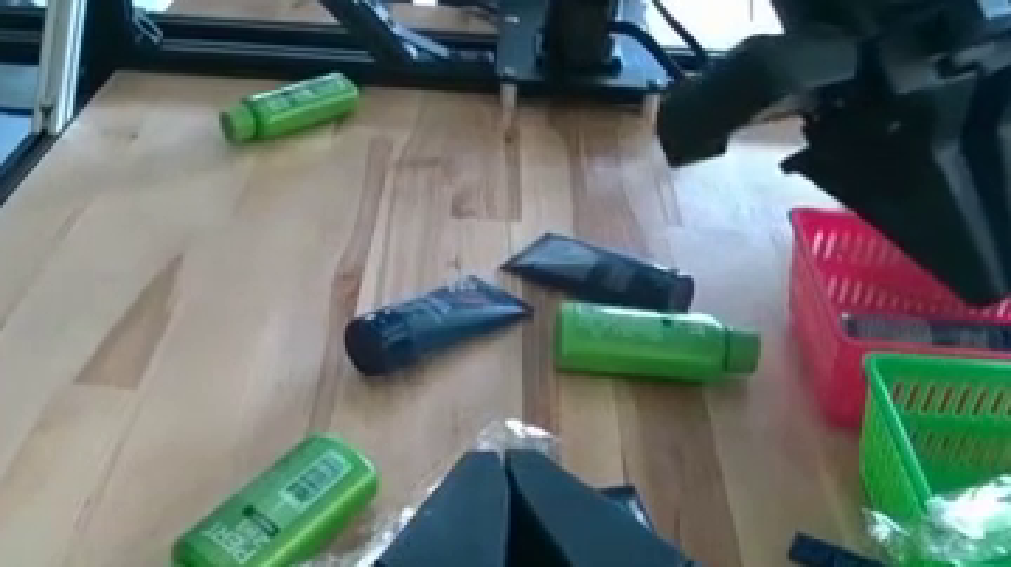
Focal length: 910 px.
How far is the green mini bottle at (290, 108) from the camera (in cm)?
65.9
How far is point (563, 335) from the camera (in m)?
0.437
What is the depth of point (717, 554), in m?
0.364
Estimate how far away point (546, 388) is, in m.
0.436
